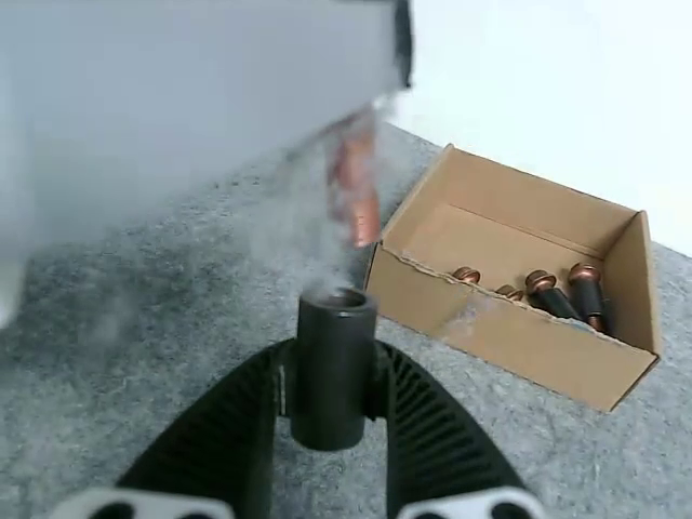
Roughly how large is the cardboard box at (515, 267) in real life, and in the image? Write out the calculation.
Physical size ≈ 15.0 cm
Edges: (393, 217), (657, 325)
Apparent size = √((657 - 393)² + (325 - 217)²) = 285 px
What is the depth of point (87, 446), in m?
0.204
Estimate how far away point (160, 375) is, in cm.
23.5
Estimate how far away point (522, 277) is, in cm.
34.4
